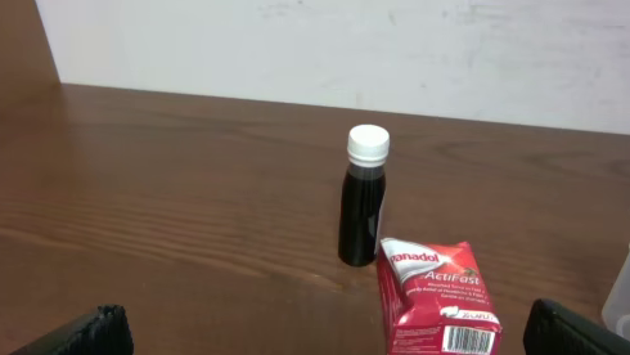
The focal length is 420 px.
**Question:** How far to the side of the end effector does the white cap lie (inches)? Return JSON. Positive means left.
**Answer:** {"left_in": -1.4}

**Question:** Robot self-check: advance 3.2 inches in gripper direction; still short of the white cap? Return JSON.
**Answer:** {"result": true}

